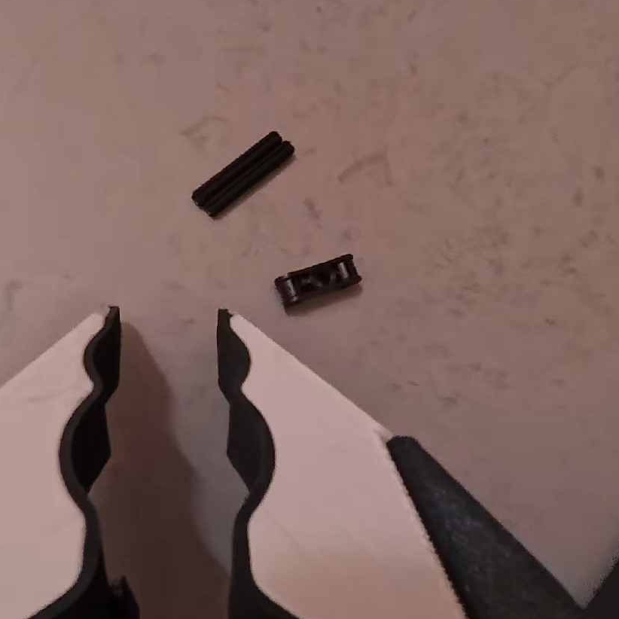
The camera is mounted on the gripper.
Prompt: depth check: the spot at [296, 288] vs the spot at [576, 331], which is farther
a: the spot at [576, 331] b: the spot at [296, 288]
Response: a: the spot at [576, 331]

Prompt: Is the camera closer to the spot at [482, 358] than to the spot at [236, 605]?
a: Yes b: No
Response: b: No

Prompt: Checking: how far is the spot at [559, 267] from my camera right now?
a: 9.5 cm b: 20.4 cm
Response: b: 20.4 cm

